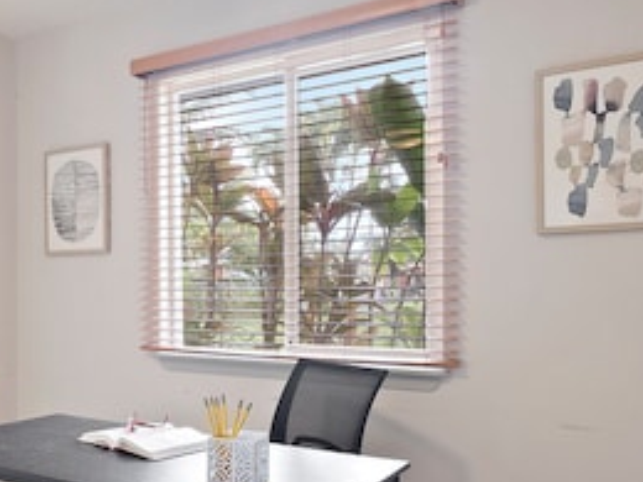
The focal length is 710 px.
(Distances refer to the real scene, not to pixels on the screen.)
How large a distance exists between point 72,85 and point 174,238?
102 cm

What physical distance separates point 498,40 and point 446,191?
0.53m

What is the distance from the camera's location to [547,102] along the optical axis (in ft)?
8.27

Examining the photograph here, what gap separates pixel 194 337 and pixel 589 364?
1.62m

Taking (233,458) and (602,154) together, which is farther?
(602,154)

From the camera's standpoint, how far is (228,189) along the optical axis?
10.2 ft

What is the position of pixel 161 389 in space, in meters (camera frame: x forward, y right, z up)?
(3.15, -0.75, -0.69)

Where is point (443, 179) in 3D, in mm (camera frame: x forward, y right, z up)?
(2672, 414, 211)

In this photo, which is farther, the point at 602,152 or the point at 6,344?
the point at 6,344

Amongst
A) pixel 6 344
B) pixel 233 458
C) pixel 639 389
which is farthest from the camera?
pixel 6 344

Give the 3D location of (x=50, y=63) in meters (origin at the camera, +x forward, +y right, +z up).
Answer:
(3.61, -1.44, 0.93)

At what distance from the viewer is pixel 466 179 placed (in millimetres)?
2639

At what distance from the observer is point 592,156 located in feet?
8.05

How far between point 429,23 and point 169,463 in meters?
1.83

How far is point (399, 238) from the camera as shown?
9.04 feet

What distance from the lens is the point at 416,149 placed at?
2.75 meters

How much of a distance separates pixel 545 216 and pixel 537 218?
26mm

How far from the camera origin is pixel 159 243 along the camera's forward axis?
3.24 metres

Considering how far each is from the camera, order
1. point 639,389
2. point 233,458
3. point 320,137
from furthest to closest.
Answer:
point 320,137 > point 639,389 > point 233,458

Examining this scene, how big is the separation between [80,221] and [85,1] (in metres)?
1.04

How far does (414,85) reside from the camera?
278cm

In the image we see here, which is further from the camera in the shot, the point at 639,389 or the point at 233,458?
the point at 639,389

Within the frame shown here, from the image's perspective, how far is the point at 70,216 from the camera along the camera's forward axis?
3466 millimetres
